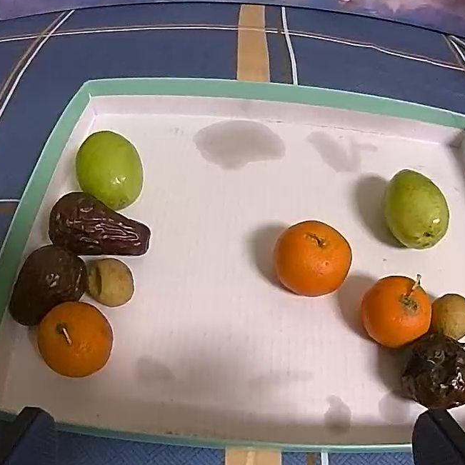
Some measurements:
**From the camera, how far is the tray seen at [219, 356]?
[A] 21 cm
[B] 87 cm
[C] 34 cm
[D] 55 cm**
[A]

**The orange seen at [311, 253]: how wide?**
4 cm

